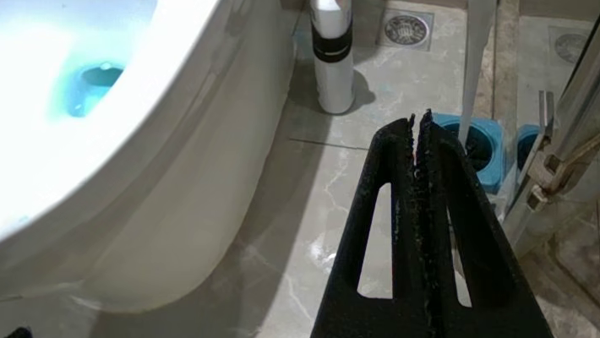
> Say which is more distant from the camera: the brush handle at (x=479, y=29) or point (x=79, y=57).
Farther: point (x=79, y=57)
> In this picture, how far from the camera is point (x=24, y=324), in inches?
Its depth is about 31.0 in.
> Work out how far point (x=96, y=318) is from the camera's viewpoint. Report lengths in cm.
Approximately 78.3 cm.
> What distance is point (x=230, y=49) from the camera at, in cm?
It's roughly 55.3 cm from the lens.
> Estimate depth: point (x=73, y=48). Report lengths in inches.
About 27.2 in.
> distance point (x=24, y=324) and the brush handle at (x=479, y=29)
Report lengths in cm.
Best guess: 70.7 cm.
